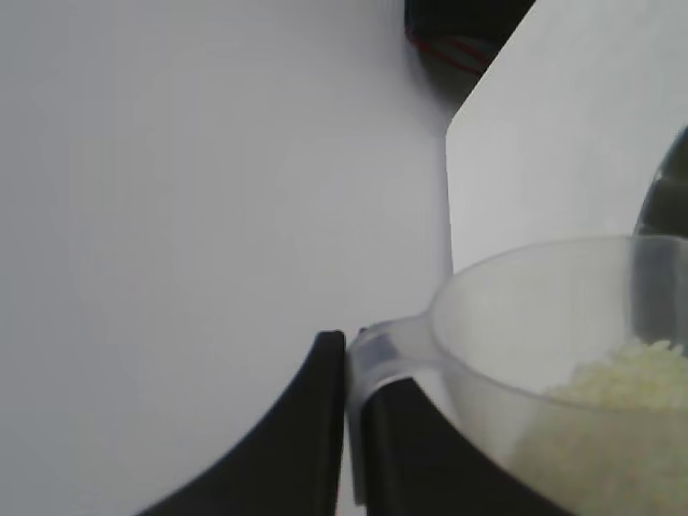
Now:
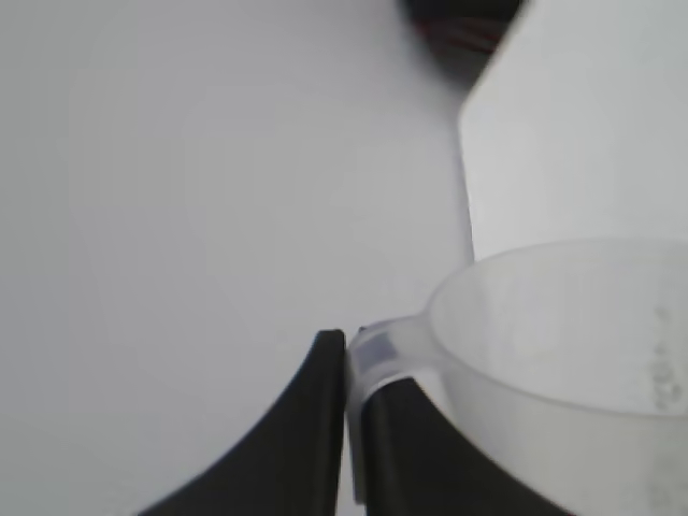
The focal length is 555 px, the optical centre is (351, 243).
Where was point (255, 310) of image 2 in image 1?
[244, 317]
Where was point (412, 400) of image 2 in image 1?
on the gripper
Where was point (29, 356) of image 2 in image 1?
[24, 369]
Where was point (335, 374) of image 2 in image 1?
on the gripper
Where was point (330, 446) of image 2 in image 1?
on the gripper
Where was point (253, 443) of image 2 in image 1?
on the gripper
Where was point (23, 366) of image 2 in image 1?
[17, 378]
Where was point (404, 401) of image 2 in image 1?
on the gripper
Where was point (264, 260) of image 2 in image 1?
[252, 271]
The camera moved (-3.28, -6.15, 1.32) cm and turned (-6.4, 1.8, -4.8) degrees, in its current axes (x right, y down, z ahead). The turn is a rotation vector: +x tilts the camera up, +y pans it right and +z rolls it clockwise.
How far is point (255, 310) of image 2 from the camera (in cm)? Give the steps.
Same point in image 1: (244, 317)
Lens distortion: small
Corrected for the turn = (244, 317) rotated by (6.4, -1.8, 4.8) degrees = (223, 245)
Shift in y = 245 - 310 = -65 px
Pixels from centre = 245 - 243 = 2 px
Depth = (focal length * move down - pixels from centre * move ahead) / shift = (555 * (-6.15) - 2 * 1.32) / (-65) = (-3413.25 - 2.64) / (-65) = -3415.89 / (-65) = 52.6 cm
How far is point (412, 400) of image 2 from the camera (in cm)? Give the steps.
Same point in image 1: it moves with the camera, so can't triangulate
Depth by eye ≈ 9.0 cm
